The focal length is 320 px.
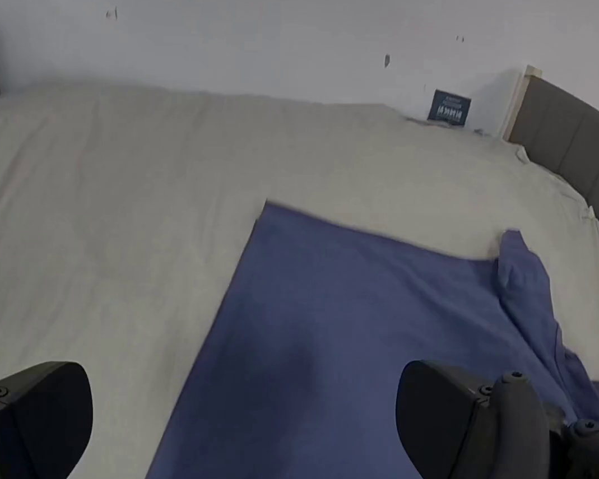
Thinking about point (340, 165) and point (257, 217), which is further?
point (340, 165)

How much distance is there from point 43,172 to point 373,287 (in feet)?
1.943

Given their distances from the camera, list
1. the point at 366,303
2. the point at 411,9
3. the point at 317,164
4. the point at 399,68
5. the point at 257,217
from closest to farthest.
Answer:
the point at 366,303 → the point at 257,217 → the point at 317,164 → the point at 411,9 → the point at 399,68

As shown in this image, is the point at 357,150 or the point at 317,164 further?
the point at 357,150

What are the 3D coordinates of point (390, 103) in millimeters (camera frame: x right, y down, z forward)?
(358, -498, 1102)

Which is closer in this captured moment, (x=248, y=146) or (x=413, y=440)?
(x=413, y=440)

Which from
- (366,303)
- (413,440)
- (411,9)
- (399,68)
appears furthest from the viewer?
(399,68)

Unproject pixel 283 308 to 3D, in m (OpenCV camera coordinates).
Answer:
(-0.017, 0.078, 0.355)

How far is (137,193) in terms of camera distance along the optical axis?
0.455 meters

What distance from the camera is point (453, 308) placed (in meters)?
0.406

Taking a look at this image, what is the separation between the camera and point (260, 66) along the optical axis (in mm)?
973

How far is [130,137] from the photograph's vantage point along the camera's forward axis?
0.595 metres

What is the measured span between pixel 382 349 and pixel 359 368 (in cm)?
3.9

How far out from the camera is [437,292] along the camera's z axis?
0.419 m

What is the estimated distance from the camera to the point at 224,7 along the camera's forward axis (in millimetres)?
826

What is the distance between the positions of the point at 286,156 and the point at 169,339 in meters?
0.445

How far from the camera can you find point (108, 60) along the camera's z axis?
87.8cm

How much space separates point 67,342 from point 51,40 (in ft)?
3.965

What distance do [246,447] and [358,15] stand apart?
1151mm

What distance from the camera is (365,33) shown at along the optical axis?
925 millimetres

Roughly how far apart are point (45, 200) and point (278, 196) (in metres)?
0.390

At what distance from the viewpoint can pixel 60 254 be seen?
13.18 inches

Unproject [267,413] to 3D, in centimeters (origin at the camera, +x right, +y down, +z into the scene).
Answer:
(-2.5, 16.2, 26.8)
